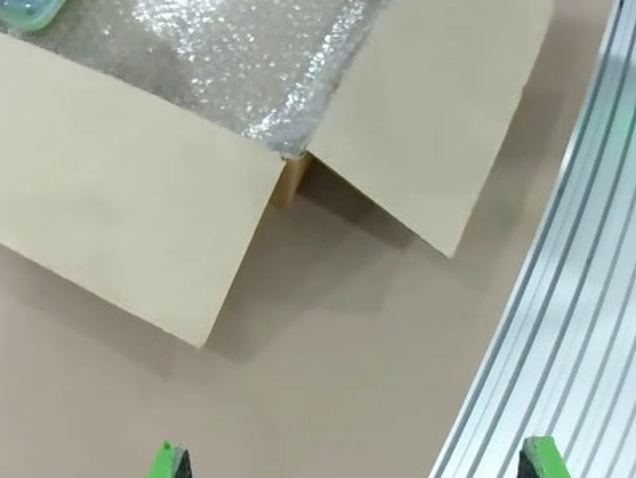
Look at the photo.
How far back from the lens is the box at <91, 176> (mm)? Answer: About 330 mm from the camera.
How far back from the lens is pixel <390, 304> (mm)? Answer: About 401 mm from the camera.
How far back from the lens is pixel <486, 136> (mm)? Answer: About 372 mm from the camera.
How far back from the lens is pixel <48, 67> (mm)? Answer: About 317 mm from the camera.
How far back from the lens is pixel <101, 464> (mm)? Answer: About 354 mm from the camera.
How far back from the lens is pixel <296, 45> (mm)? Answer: About 431 mm from the camera.
